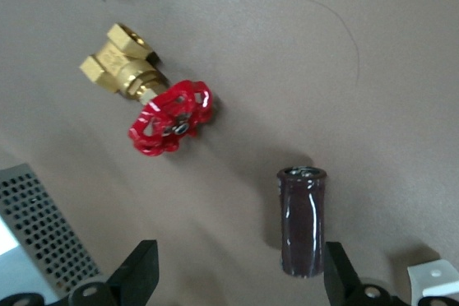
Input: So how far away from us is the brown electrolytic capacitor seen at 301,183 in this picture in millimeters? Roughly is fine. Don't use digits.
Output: one hundred eighty-three millimetres
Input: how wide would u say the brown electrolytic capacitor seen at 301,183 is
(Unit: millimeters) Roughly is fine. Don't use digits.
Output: twenty-five millimetres
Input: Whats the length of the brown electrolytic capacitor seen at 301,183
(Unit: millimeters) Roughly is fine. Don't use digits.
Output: sixty-six millimetres
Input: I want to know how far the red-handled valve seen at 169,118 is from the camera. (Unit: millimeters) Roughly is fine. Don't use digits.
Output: one hundred fifty-nine millimetres
